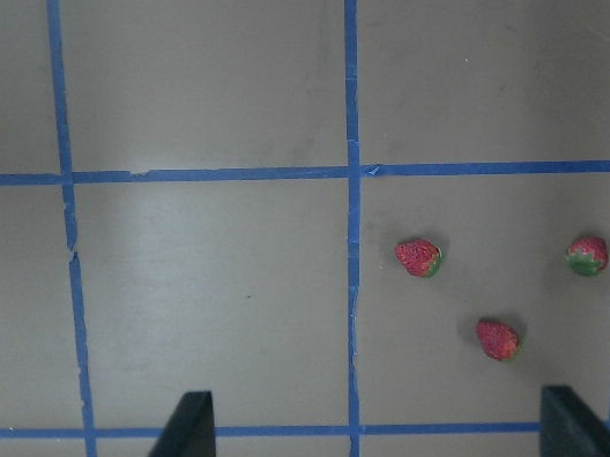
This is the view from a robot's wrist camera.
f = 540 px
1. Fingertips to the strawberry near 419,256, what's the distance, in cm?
28.4
